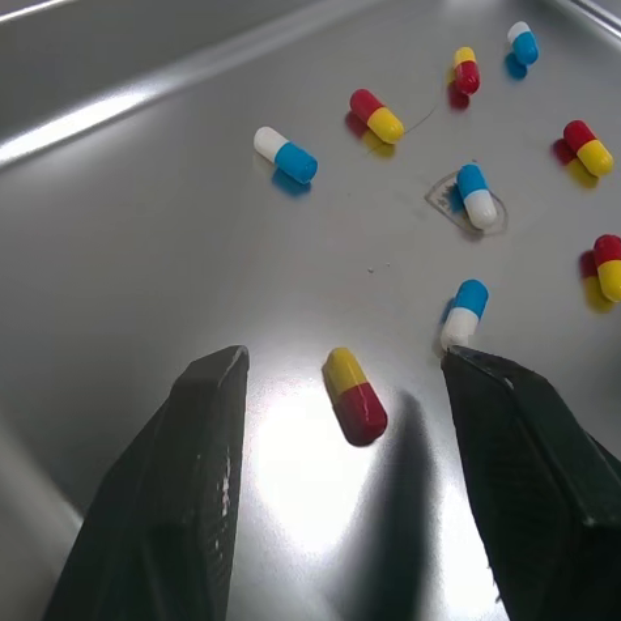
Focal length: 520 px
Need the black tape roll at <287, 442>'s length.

Not in this picture

